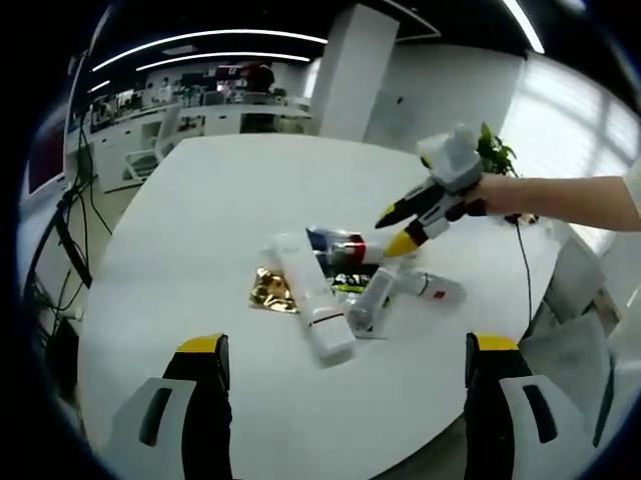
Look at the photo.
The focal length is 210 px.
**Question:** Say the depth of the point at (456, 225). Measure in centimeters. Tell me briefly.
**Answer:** In camera coordinates, the point at (456, 225) has a depth of 55cm.

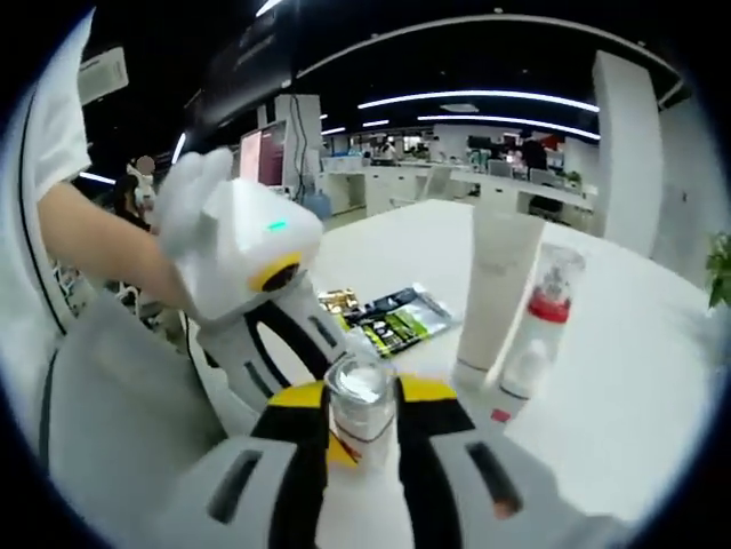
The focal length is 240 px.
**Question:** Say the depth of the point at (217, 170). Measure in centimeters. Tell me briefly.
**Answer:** In camera coordinates, the point at (217, 170) has a depth of 9cm.

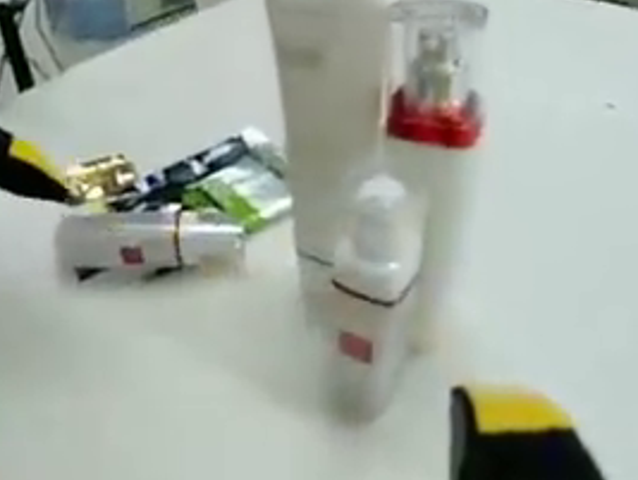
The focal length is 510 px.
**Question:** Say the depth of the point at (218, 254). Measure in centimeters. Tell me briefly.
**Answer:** In camera coordinates, the point at (218, 254) has a depth of 30cm.

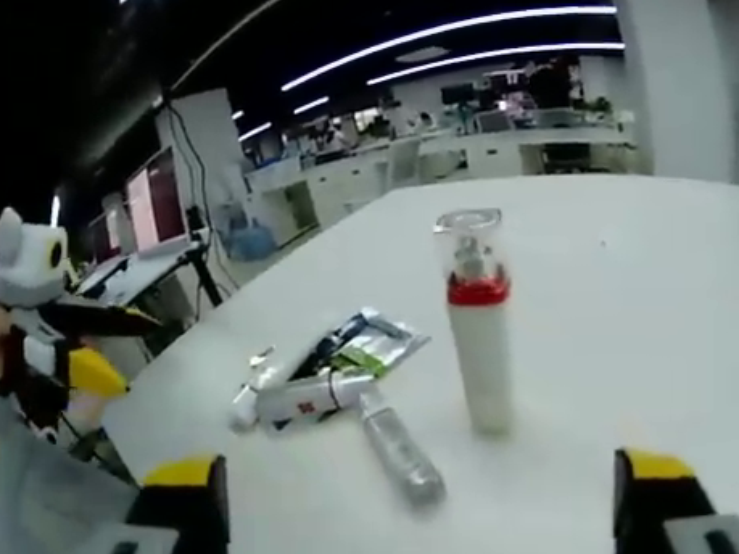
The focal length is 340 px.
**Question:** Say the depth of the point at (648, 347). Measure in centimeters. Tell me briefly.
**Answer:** In camera coordinates, the point at (648, 347) has a depth of 24cm.

